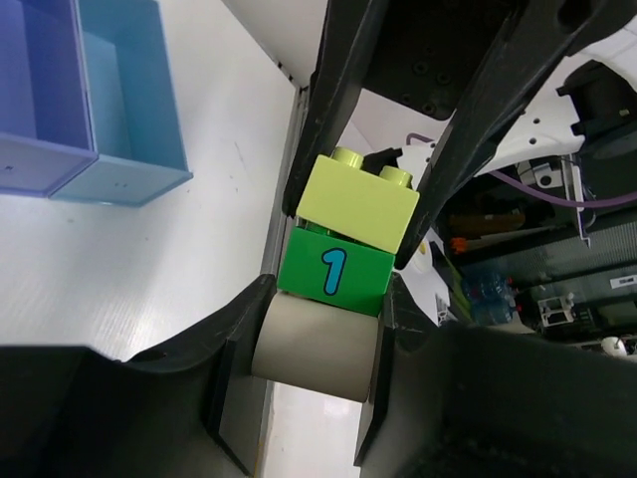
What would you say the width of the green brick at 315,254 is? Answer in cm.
1.9 centimetres.
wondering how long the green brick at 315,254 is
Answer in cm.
3.1 centimetres.
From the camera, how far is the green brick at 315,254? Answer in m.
0.116 metres.
